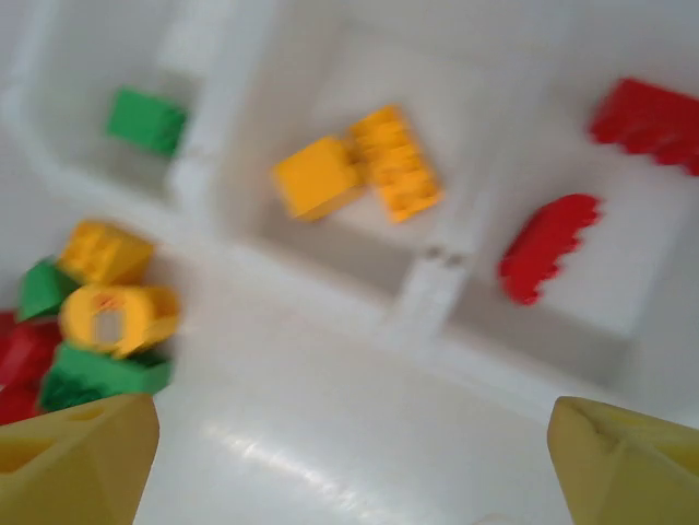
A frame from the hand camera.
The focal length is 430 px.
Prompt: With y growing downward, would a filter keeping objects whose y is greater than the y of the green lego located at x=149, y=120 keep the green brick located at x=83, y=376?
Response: Yes

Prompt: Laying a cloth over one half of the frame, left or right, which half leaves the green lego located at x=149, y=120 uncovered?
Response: Right

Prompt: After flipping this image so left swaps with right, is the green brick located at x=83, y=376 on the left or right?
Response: Right

